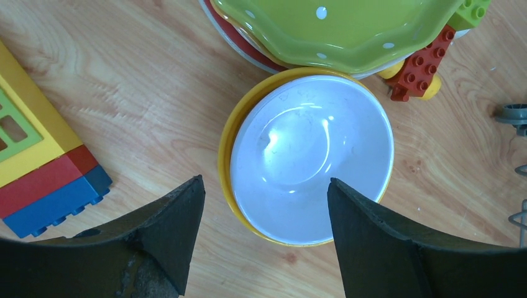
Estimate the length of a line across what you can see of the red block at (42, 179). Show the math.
Physical size ≈ 1.9 cm
Endpoints: (37, 169), (50, 192)
Size in pixels = √((50 − 37)² + (192 − 169)²) = 26 px
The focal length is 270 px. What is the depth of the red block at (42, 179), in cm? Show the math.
Depth = focal length × physical size / size in pixels = 270 × 1.9 / 26 = 19.7 cm
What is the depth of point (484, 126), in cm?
30.7
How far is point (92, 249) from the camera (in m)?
0.053
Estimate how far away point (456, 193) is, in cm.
32.1
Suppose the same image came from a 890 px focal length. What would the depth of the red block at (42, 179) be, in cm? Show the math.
Depth = focal length × physical size / size in pixels = 890 × 1.9 / 26 = 65.0 cm
